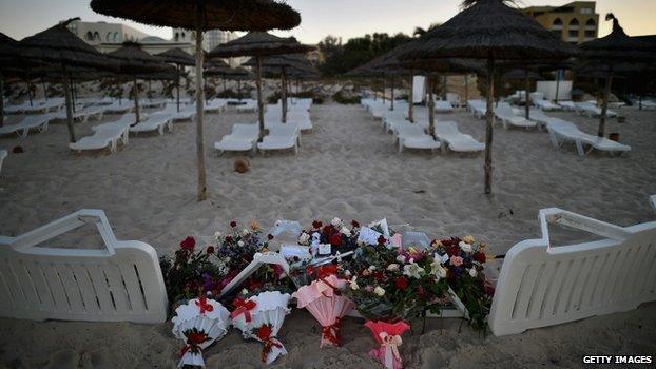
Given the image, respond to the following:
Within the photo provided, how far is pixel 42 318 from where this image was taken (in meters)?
2.38

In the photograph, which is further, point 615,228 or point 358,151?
point 358,151

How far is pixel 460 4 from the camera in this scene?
17.5 ft

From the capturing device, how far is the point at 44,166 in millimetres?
7246

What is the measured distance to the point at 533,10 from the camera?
42.7 meters

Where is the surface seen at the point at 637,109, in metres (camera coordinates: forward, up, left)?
(17.53, 3.52, -14.46)

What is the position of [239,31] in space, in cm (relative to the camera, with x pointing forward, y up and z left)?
(555, 227, 130)

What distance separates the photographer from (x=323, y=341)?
7.20ft

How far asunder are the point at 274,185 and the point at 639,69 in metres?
11.9

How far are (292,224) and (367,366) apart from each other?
1527 millimetres

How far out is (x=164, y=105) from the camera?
2034 centimetres

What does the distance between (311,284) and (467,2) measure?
484cm

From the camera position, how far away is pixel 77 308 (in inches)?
92.5

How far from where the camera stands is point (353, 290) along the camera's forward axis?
223cm

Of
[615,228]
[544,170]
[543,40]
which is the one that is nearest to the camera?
[615,228]

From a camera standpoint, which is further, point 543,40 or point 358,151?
point 358,151

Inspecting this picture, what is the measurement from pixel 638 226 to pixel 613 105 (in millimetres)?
21921

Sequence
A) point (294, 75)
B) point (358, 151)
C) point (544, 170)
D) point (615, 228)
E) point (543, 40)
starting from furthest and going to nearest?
point (294, 75) > point (358, 151) > point (544, 170) > point (543, 40) > point (615, 228)

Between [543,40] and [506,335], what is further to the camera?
[543,40]

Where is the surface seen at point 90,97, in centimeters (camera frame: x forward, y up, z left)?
(2366, 549, 1500)

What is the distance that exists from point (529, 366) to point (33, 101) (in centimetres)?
2272

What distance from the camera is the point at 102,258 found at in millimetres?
2114

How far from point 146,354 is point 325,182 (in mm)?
4187
